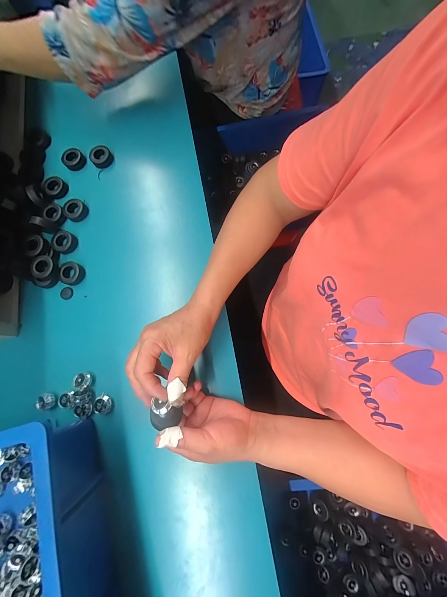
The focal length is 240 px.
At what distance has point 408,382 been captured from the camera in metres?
0.190

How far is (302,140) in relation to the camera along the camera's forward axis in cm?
26.3

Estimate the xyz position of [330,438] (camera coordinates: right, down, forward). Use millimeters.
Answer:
(131, 171, 290)

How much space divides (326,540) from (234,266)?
599 millimetres

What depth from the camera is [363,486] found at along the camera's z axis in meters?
0.268

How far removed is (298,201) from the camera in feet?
0.970

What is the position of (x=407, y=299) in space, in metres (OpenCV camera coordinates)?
(0.140, 0.001, 0.180)

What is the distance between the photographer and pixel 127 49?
1.313 ft

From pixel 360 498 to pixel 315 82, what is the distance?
1.820 metres

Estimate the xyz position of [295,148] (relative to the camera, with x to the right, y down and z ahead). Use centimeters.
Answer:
(8.2, -16.9, 26.9)

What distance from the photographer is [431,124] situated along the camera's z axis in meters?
0.157

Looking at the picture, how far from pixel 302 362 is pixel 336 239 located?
225 millimetres

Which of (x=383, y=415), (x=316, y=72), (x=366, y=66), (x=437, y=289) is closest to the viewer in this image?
(x=437, y=289)

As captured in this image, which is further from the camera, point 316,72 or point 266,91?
point 316,72

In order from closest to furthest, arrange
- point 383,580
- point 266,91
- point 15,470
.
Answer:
point 15,470
point 383,580
point 266,91

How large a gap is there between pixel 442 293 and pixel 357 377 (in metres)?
0.108

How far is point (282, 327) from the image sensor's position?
1.407 feet

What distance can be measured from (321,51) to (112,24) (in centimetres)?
121.3

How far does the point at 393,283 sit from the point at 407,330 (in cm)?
3.8

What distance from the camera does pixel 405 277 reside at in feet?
0.586

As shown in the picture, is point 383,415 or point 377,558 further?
point 377,558

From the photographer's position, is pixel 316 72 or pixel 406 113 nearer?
pixel 406 113

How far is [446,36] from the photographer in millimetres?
149
